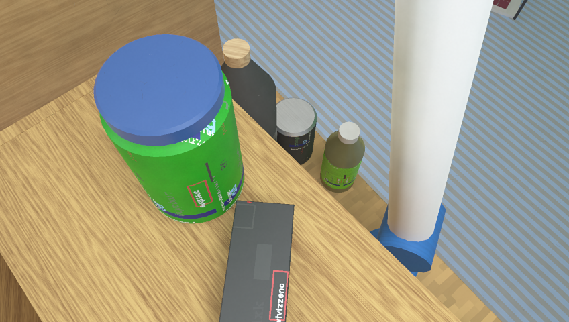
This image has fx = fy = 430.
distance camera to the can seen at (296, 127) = 669 millimeters
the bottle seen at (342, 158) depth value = 641 millimeters
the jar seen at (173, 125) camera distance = 240 millimeters
